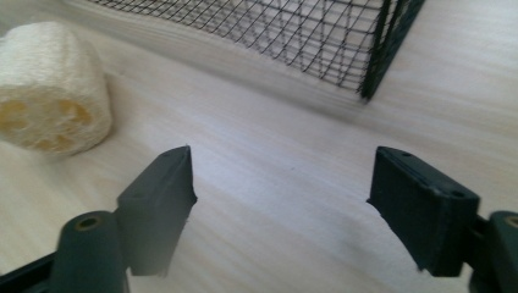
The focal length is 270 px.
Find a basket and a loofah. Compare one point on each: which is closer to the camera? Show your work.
Basket: at (318, 37), depth ≈ 20.2 cm
Loofah: at (51, 92), depth ≈ 14.5 cm
Depths: 14.5 < 20.2
Answer: loofah
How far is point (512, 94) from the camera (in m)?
0.154
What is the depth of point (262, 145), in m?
0.166
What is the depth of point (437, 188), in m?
0.069
